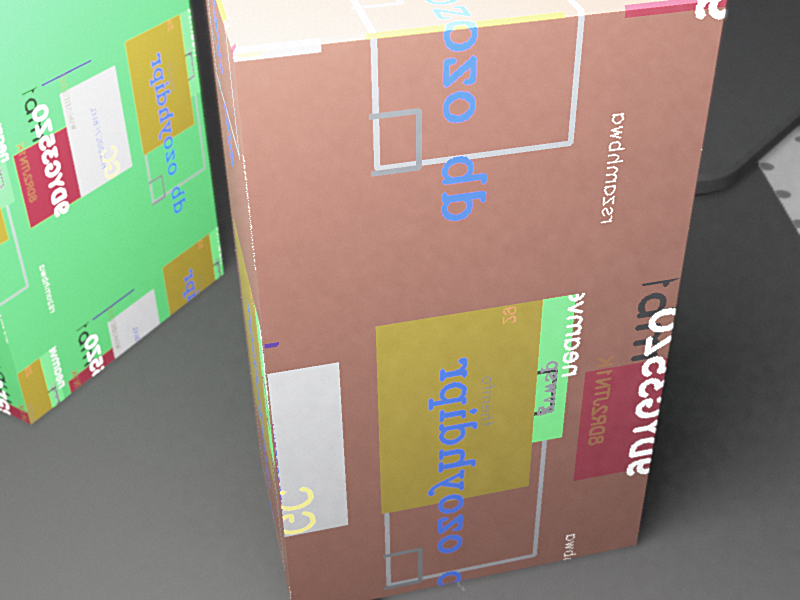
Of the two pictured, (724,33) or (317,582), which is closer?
(317,582)

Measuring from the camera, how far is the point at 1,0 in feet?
0.963

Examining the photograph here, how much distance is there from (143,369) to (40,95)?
102 millimetres

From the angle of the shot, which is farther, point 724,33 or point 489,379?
point 724,33

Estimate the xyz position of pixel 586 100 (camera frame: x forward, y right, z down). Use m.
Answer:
(0.223, 0.037, -0.040)

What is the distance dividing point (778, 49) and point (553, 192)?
370 millimetres

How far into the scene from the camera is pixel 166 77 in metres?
0.358

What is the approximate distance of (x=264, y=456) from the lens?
311mm

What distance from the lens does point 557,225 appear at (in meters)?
0.239

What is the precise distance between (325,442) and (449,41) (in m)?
0.099

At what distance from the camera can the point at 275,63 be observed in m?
0.202

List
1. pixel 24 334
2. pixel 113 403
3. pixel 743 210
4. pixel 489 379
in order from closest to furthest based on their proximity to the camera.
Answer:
pixel 489 379
pixel 24 334
pixel 113 403
pixel 743 210

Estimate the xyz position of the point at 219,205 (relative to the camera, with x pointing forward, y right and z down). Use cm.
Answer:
(46.0, -7.4, -3.9)

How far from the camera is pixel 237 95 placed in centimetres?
20.5

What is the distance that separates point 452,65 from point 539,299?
6.2cm

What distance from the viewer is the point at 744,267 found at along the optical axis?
0.420 metres

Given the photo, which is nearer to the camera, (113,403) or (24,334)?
(24,334)

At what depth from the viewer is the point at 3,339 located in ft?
1.095

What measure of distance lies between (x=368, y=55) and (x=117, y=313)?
0.195m

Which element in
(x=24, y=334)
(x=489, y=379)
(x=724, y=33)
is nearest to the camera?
(x=489, y=379)

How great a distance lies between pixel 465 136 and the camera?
0.221 meters

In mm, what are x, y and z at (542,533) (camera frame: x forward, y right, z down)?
(297, 38, 62)
